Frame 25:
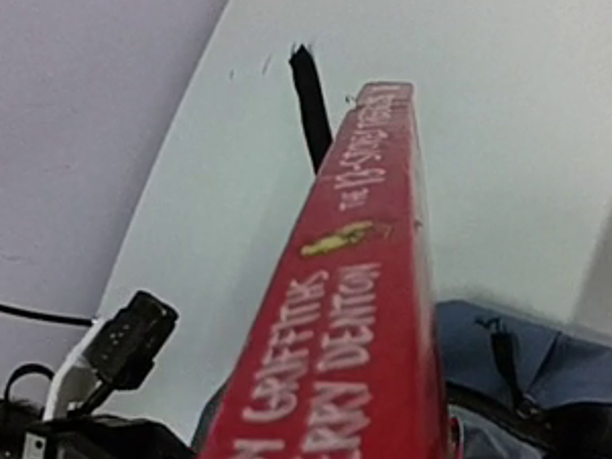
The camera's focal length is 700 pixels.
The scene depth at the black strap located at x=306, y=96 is 641 mm.
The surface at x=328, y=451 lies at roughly 61 mm from the camera.
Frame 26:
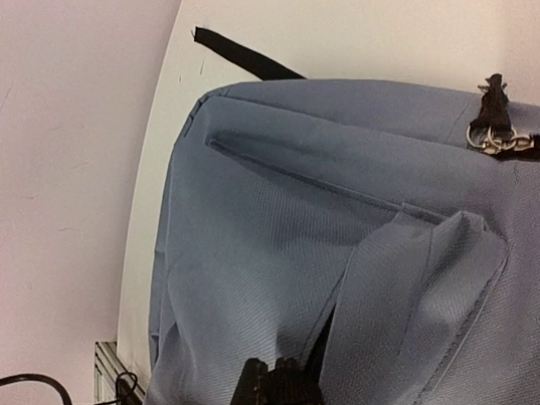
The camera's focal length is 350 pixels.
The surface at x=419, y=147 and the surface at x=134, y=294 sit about 510 mm from each other.
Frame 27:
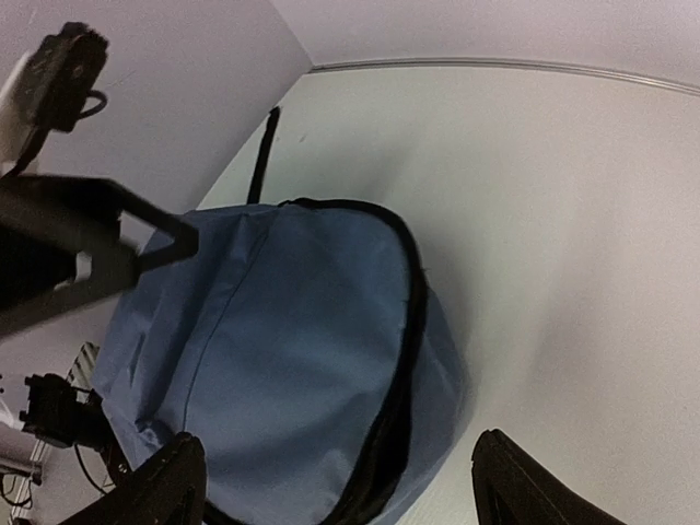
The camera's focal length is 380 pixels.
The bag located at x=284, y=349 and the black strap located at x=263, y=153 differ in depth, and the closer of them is the bag.
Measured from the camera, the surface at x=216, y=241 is 335 mm away.
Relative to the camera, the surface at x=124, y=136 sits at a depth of 534 mm.
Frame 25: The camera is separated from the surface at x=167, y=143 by 818 mm.
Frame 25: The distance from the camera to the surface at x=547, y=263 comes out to 399 mm.
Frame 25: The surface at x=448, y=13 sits 547 mm from the camera.
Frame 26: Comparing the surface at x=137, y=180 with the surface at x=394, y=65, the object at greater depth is the surface at x=137, y=180.
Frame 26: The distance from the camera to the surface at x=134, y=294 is 534 mm.
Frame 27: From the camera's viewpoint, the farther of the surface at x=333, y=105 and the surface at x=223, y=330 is the surface at x=333, y=105.
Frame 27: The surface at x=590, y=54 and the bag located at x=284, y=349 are 559 mm apart.
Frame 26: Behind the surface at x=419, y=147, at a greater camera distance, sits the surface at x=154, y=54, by 417 mm.
